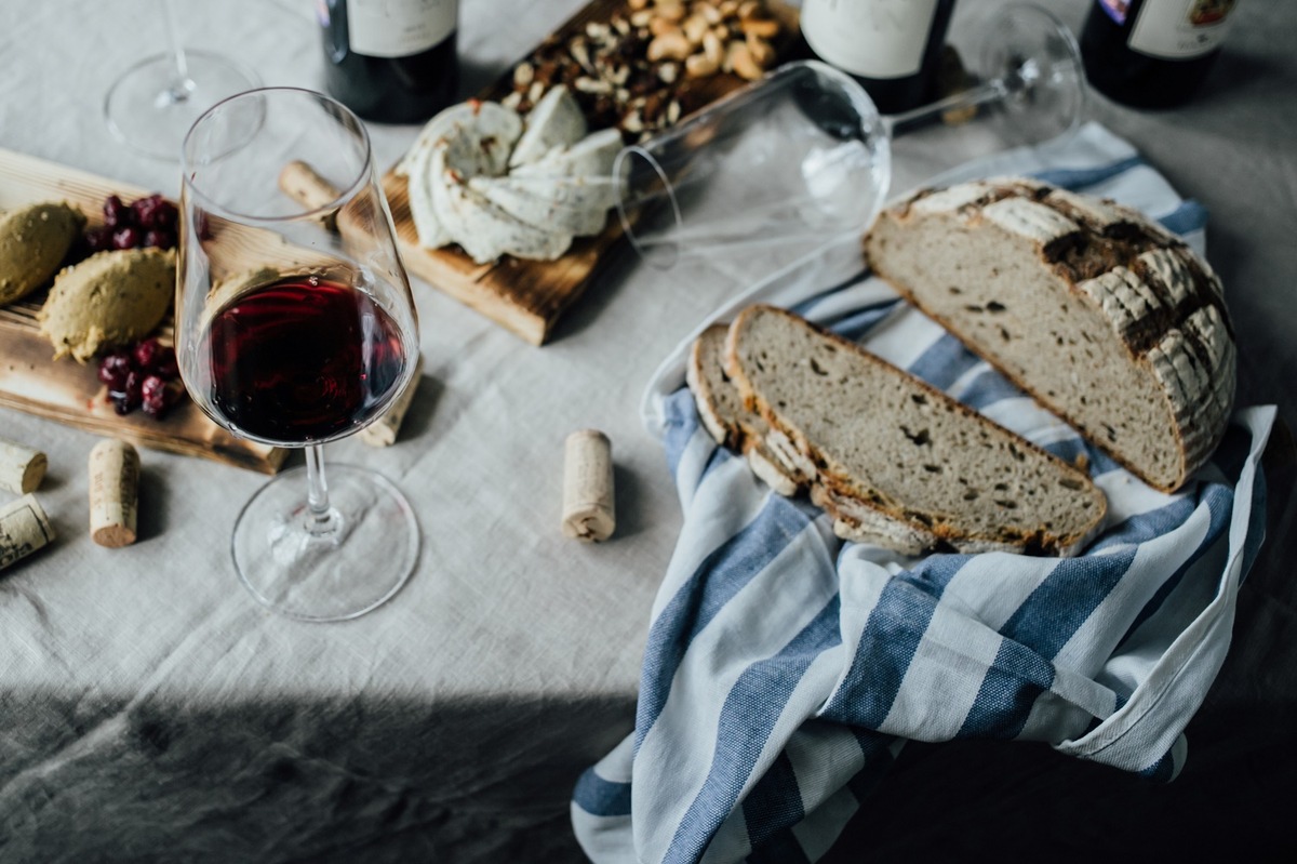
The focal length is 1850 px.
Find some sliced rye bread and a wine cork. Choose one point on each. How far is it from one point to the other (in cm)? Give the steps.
Sliced rye bread: pixel (904, 448), depth ≈ 77.3 cm
Wine cork: pixel (588, 487), depth ≈ 75.3 cm
Difference across the image ≈ 13.3 cm
Depth difference = 77.3 − 75.3 = 2.0 cm
Straight-line distance = √(difference across the image² + depth difference²) = √(13.3² + 2.0²) = 13.4 cm
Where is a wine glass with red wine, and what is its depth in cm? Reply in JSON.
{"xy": [297, 342], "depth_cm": 64.4}
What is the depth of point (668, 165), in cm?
86.0
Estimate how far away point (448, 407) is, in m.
0.799
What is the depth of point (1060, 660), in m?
0.711
